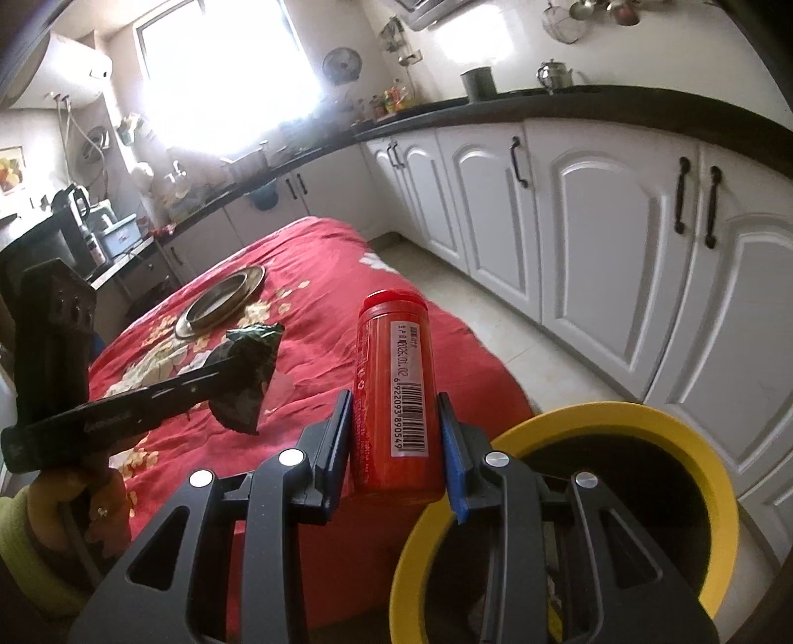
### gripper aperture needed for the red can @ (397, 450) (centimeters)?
About 3.0 centimeters.

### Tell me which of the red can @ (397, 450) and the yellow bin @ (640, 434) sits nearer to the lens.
The red can.

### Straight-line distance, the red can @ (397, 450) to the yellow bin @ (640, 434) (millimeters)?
219 millimeters

